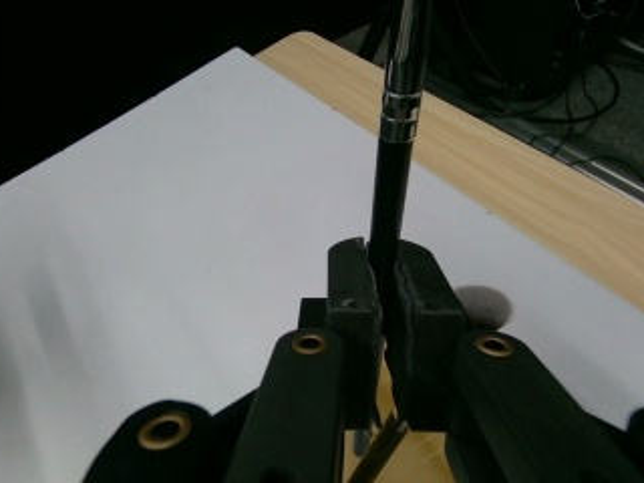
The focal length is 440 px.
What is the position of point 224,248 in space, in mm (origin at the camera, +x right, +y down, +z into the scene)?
(-83, 6, 377)

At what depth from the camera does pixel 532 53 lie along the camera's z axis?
130.8cm

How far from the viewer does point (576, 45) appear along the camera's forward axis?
132.3 centimetres

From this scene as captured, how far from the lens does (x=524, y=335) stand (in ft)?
0.928

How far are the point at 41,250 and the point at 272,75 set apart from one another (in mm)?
308

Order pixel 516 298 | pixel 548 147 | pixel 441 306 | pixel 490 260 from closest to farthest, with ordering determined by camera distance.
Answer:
pixel 441 306 < pixel 516 298 < pixel 490 260 < pixel 548 147

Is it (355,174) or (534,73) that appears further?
(534,73)

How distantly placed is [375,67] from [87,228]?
0.362 metres

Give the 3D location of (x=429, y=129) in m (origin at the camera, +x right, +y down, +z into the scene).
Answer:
(0.109, -0.113, 0.441)

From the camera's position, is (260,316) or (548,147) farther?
(548,147)

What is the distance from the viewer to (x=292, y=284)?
1.116ft

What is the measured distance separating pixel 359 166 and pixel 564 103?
1.293 meters

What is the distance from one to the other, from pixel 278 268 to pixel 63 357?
184mm

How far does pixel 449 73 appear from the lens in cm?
144.6

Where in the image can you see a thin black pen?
(399, 151)

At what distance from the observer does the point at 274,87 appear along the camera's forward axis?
1.640 feet

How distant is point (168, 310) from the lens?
0.352m

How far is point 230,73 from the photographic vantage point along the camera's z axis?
535mm
